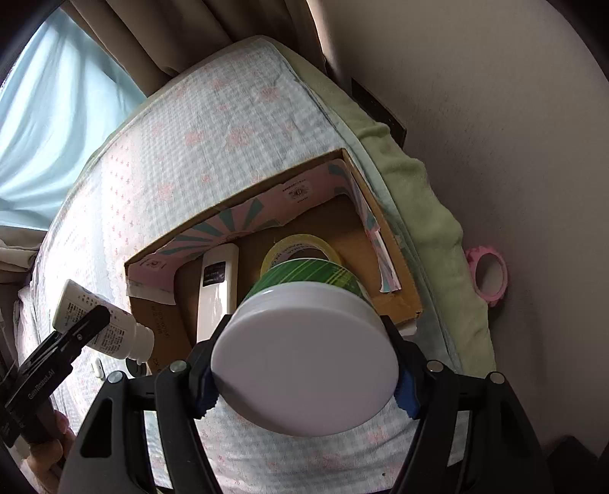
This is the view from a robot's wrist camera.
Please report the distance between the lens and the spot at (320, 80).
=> approx. 356 millimeters
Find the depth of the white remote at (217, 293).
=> approx. 272 millimeters
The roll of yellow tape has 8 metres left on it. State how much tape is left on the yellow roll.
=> The yellow roll has 8 metres of tape left.
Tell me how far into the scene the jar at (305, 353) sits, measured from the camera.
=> approx. 73 millimeters
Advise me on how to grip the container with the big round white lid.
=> Grip it firmly around its sides.
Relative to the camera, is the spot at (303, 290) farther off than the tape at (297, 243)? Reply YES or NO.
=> NO
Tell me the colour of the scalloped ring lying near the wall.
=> The scalloped ring is pink.
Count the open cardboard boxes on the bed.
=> There is one open cardboard box.
